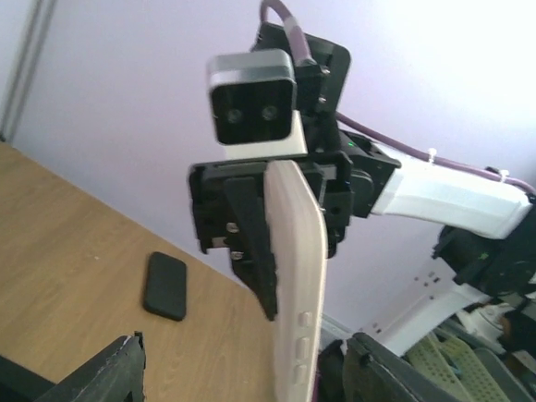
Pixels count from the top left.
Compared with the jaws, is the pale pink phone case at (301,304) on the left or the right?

Right

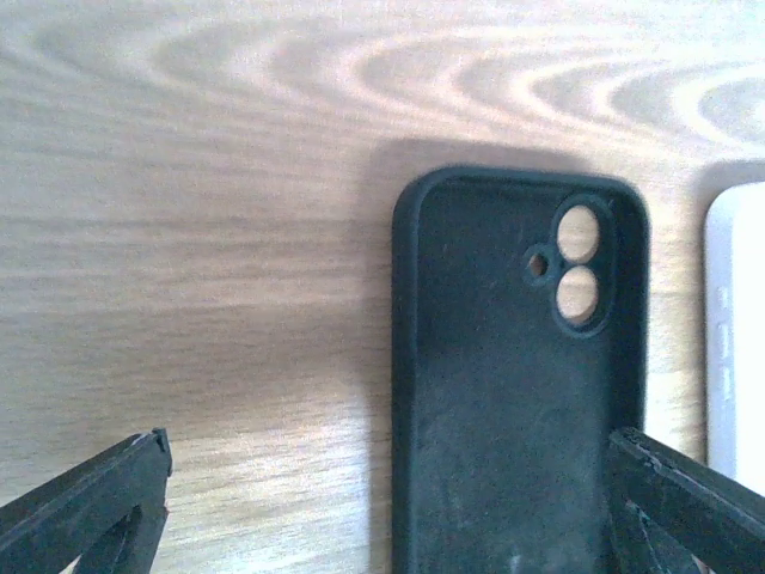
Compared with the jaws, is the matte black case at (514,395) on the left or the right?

Right

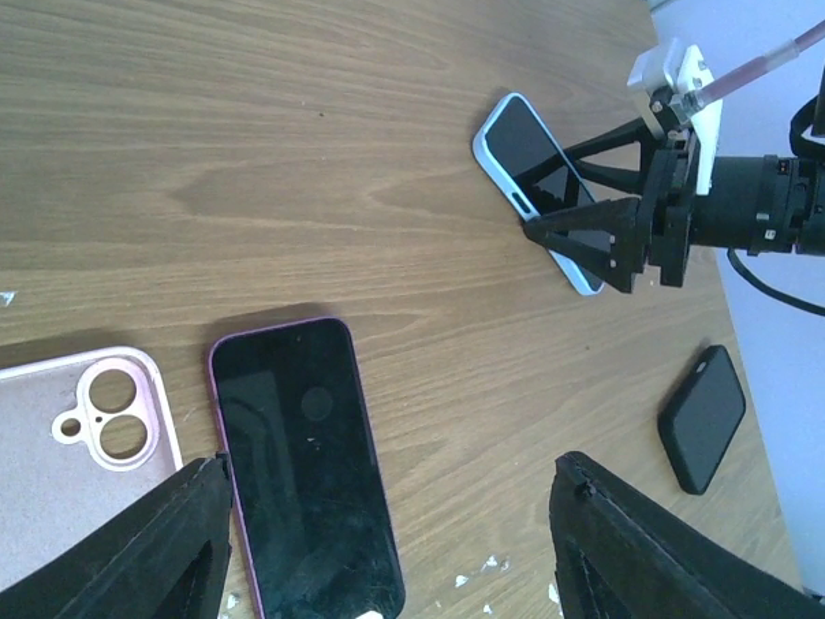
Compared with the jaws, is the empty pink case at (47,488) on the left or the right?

Left

